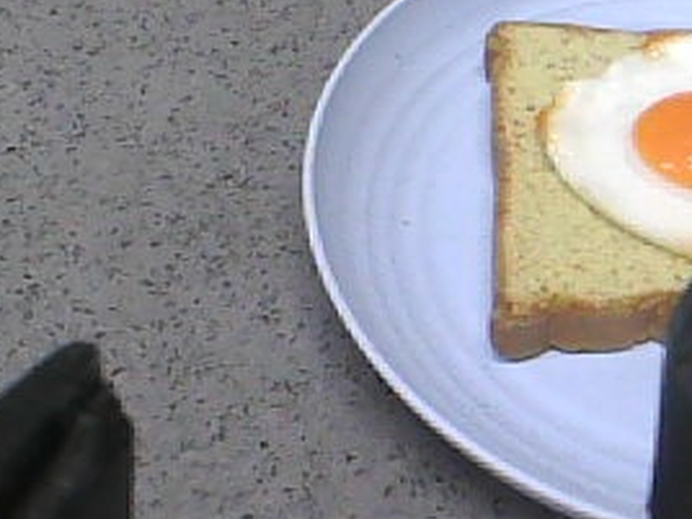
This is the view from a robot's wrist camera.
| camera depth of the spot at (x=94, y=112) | 406 millimeters |
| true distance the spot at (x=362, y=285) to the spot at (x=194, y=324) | 50 millimeters |
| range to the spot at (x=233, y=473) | 322 millimeters |
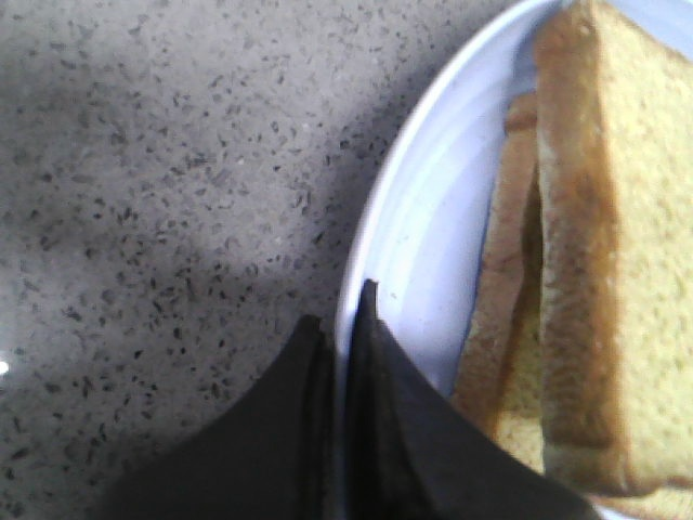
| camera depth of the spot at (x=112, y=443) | 123 millimeters |
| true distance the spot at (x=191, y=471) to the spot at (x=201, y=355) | 74 millimeters |
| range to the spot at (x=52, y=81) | 121 millimeters |
